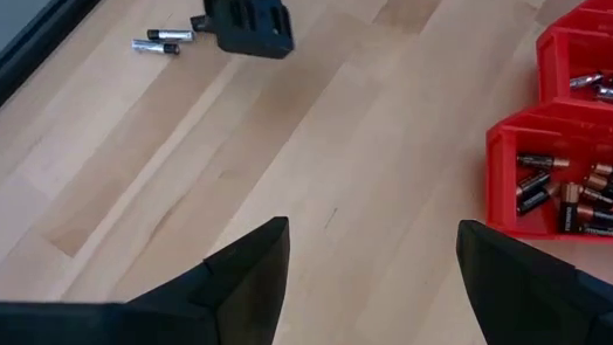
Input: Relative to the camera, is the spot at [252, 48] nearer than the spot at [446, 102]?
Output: yes
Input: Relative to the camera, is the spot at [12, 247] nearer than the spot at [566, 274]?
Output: no
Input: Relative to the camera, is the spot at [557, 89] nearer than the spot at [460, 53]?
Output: yes
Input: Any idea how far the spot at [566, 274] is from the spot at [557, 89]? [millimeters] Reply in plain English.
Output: I get 323 mm.
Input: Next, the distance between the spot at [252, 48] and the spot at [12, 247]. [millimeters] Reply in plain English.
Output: I get 275 mm.
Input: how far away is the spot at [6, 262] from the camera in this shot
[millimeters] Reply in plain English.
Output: The depth is 338 mm.
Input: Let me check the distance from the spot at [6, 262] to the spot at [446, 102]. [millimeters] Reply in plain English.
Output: They're about 423 mm apart.
